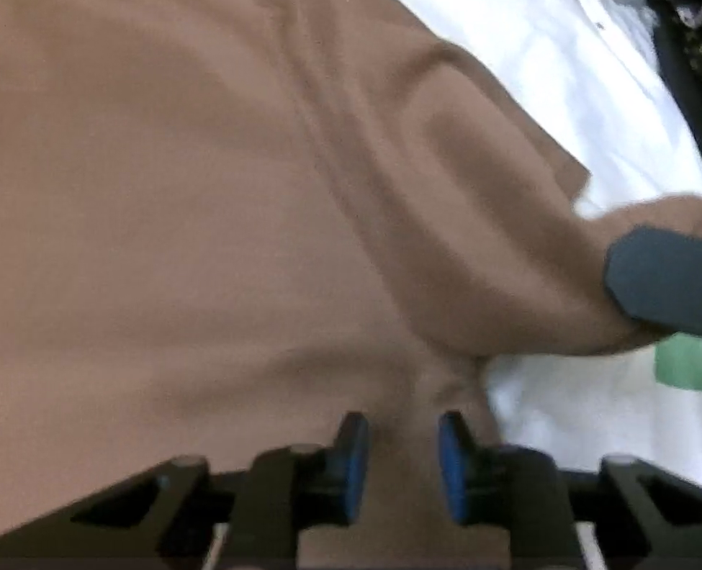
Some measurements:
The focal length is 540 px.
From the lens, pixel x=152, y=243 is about 0.174 m away.
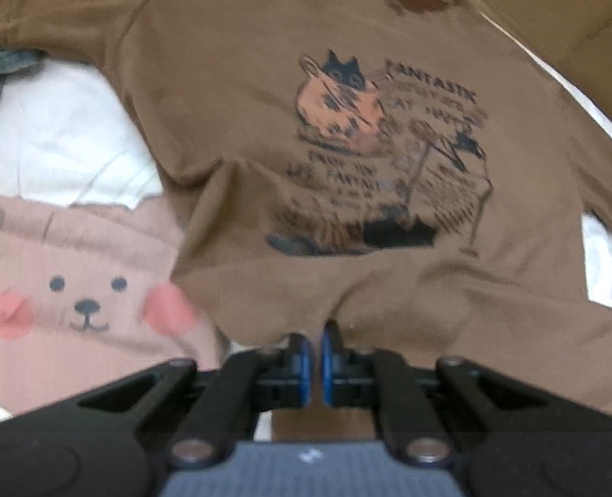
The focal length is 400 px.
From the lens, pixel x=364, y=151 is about 0.338 m away.
